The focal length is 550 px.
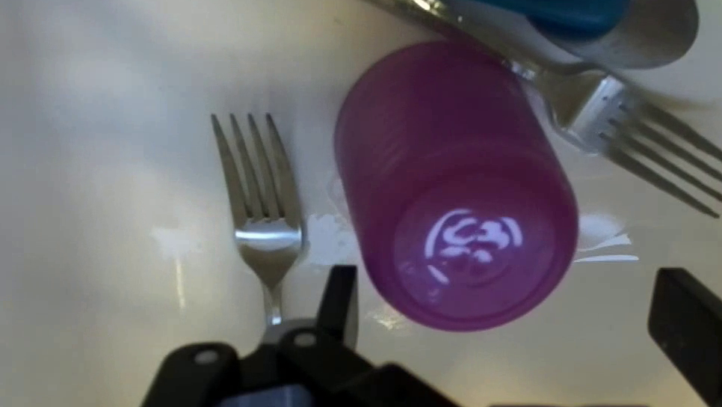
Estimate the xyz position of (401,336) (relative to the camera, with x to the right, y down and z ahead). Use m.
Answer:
(0.019, 0.060, 0.245)

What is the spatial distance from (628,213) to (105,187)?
205 millimetres

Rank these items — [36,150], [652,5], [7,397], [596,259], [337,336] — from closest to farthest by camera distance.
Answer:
[337,336] < [652,5] < [36,150] < [596,259] < [7,397]

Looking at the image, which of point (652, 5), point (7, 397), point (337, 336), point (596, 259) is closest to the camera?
point (337, 336)

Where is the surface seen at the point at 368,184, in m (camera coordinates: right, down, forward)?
(0.002, -0.005, 0.142)

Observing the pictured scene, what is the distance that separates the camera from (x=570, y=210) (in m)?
0.13

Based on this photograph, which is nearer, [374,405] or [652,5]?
[374,405]

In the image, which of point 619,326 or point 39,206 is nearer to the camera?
point 39,206

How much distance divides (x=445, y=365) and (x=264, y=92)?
14.7cm

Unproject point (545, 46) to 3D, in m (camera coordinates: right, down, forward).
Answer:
(0.064, -0.055, 0.189)

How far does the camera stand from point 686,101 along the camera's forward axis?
20.1 centimetres

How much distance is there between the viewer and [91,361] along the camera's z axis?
0.24 meters

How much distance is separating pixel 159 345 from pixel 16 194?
0.08m

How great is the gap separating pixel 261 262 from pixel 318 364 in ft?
0.40

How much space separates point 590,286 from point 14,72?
234 millimetres

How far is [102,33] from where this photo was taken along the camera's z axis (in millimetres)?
190

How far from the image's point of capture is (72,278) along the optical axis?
0.23 m

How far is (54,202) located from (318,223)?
0.319ft

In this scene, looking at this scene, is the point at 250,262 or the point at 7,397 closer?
the point at 250,262

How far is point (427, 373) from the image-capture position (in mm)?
255

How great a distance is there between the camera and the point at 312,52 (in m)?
0.19

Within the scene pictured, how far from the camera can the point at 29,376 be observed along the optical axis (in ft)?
0.81

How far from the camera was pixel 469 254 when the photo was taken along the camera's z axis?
133 mm
